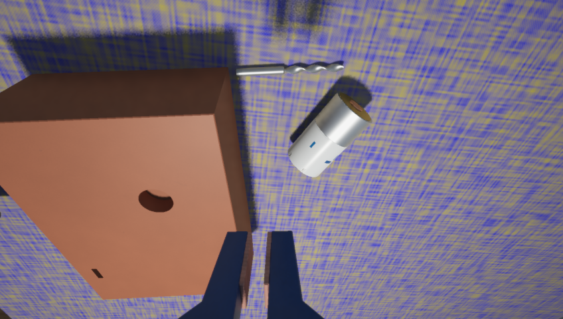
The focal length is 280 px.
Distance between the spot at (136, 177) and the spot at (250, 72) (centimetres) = 10.0
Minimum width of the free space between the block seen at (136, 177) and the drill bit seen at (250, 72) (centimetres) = 0.5
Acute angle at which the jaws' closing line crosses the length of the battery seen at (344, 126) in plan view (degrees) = 54
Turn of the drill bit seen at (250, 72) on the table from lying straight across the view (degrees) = 2
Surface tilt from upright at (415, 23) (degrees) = 90
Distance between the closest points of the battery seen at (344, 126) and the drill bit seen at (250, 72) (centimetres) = 1.4
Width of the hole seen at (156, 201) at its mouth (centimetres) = 2.2
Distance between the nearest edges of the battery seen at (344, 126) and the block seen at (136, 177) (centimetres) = 4.0
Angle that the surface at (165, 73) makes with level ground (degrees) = 90
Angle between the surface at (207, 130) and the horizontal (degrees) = 0
